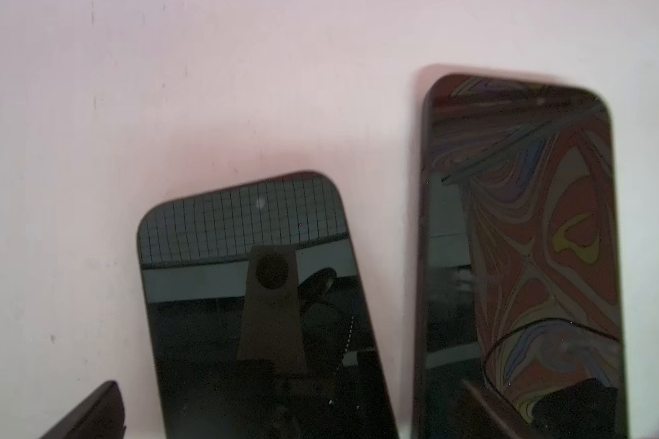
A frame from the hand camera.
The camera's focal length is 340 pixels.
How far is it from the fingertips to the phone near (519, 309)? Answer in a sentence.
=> The distance separating the phone near (519, 309) from the fingertips is 8.7 centimetres.
